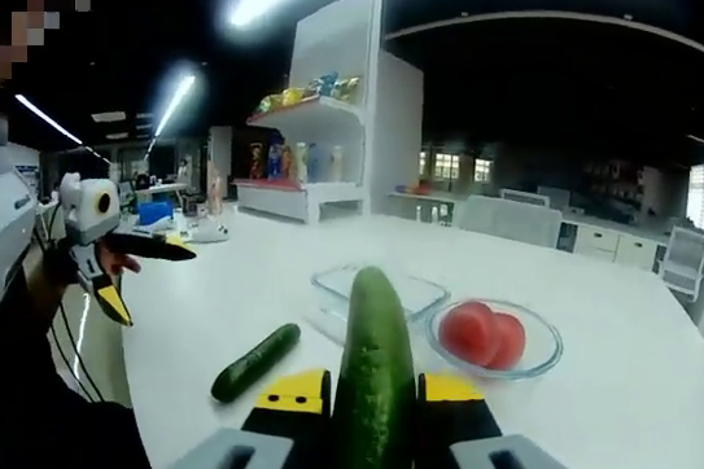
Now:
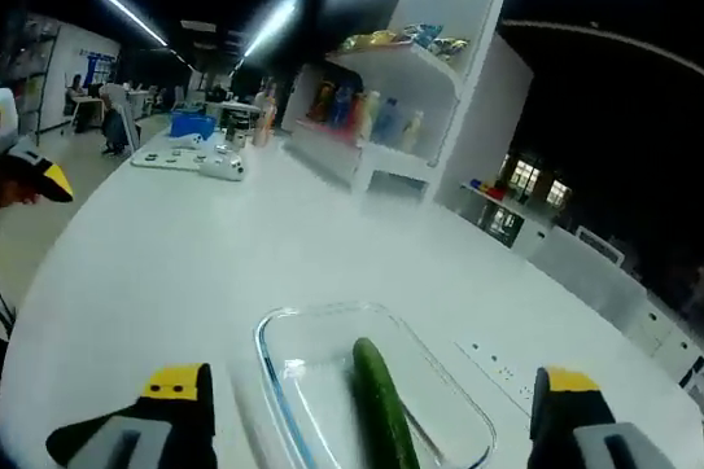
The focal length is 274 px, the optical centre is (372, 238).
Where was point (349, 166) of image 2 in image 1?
[300, 206]
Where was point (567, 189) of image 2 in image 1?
[490, 163]
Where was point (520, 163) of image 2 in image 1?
[438, 156]
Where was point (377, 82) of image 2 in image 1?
[297, 133]
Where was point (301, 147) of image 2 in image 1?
[250, 204]
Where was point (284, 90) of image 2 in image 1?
[201, 159]
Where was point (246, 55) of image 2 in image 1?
[157, 134]
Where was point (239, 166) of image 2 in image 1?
[223, 228]
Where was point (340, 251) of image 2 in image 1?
[324, 258]
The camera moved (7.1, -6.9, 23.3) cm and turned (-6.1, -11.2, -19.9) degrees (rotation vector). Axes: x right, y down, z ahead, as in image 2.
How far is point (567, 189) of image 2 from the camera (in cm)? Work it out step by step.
Match in image 1: (490, 163)
Lens distortion: too large to triangulate
Depth by eye ≈ 280.6 cm
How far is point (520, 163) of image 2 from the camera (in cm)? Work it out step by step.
Match in image 1: (438, 156)
Lens distortion: too large to triangulate
Depth by eye ≈ 322.9 cm
